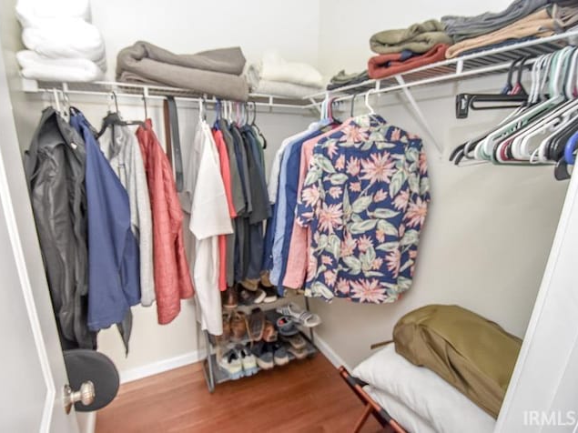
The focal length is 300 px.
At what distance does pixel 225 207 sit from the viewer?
4.47 ft

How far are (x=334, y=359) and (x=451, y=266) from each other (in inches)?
43.8

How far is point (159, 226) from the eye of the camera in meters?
1.28

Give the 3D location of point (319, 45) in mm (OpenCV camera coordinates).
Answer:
(194, -1078, 1908)

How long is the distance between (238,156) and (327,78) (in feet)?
2.82

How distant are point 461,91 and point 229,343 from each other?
1.81m

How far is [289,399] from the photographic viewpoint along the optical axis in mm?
1736

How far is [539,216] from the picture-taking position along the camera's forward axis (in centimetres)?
97

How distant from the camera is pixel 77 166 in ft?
3.42

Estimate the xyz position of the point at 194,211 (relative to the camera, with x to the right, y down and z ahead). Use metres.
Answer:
(-0.42, -0.02, 1.35)

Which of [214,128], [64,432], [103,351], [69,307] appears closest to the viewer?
[64,432]

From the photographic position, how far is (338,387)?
6.01 ft

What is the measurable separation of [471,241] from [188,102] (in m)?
1.48

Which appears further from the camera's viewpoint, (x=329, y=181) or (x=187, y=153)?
(x=187, y=153)

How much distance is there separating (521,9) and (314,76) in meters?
0.98

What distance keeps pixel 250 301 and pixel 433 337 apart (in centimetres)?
110

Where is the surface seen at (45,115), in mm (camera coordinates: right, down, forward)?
(-805, -333, 1006)

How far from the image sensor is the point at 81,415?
1370 millimetres

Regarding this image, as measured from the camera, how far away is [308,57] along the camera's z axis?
1919mm

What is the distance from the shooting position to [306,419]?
5.29ft

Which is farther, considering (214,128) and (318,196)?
(214,128)

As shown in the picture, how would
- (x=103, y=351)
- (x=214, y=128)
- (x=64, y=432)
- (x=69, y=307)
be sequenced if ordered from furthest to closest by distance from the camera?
(x=103, y=351) > (x=214, y=128) > (x=69, y=307) > (x=64, y=432)

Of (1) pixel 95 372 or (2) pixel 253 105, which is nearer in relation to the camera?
(1) pixel 95 372
